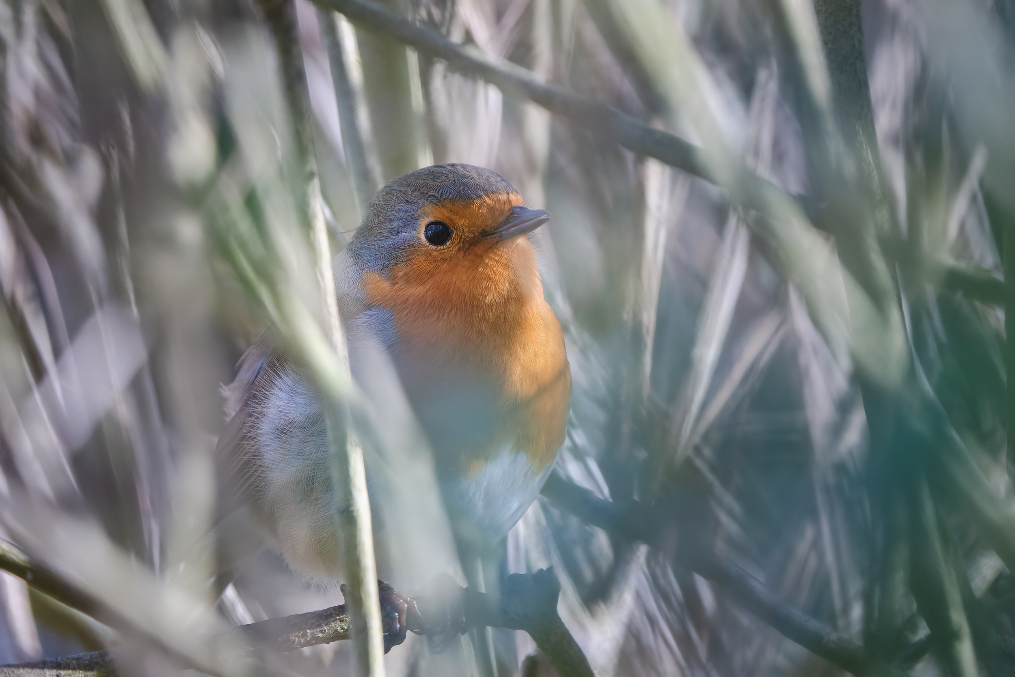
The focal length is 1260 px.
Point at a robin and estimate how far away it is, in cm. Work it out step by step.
Location: (439, 356)
Edges: (286, 560), (527, 207)
Span in pixels = √((527 - 286)² + (560 - 207)²) = 427 px
Real span ≈ 9.5 cm
Distance from the camera = focal length · real span / span in pixels = 1260 · 9.5 / 427 = 28.0 cm
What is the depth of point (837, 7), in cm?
20.2
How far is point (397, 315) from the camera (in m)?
0.28
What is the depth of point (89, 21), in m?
0.23
